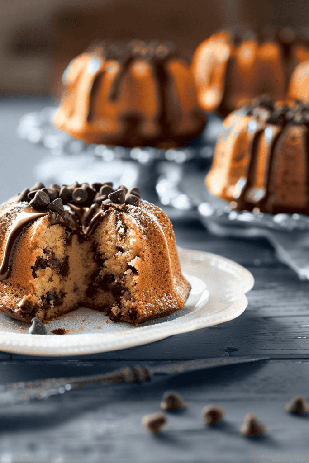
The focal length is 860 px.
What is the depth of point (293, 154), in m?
0.48
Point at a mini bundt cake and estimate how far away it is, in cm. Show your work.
Location: (130, 96)
Endpoints: (64, 91), (197, 101)
Span in the image = sqrt((197 - 64)^2 + (101 - 91)^2) = 133 px
Physical span ≈ 8.8 cm
Depth = focal length * physical span / span in the image = 860 * 8.8 / 133 = 56.9 cm
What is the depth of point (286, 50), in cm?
61.5
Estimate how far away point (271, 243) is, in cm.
49.1
